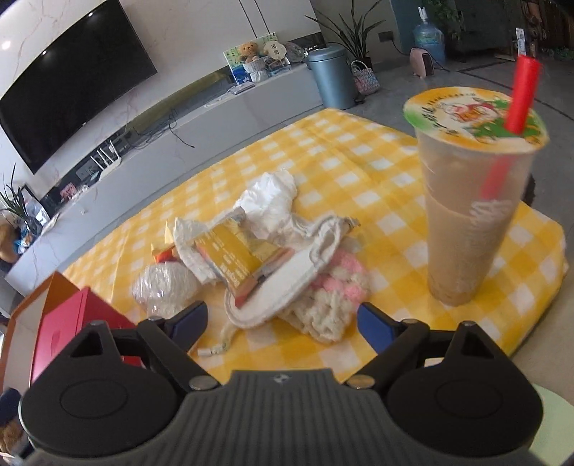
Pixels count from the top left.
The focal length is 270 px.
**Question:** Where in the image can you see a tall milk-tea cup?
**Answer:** (473,215)

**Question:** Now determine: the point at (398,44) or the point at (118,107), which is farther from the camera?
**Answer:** The point at (398,44)

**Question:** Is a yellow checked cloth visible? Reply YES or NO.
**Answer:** YES

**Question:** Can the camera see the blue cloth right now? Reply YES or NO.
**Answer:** NO

